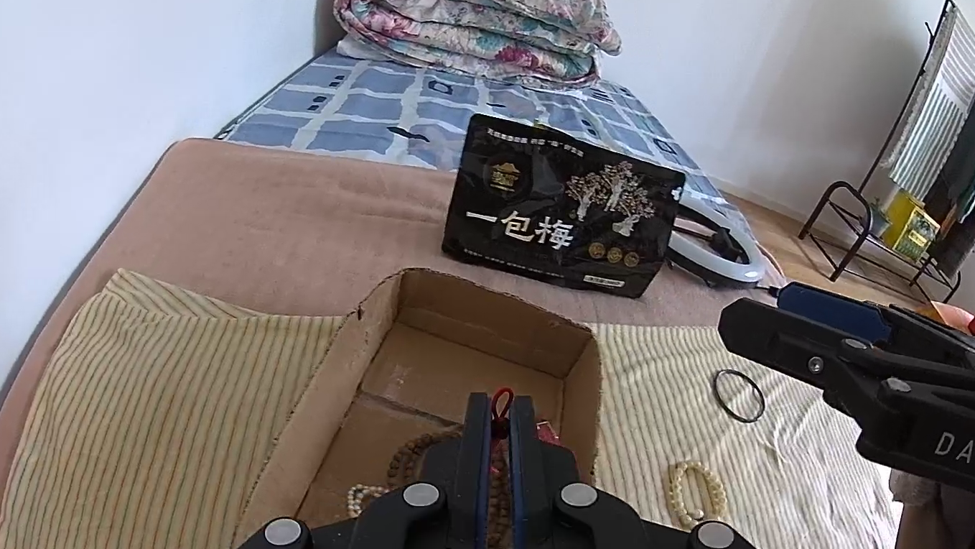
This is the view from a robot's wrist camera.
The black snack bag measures 15.0cm across.
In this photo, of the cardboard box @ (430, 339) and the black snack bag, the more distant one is the black snack bag.
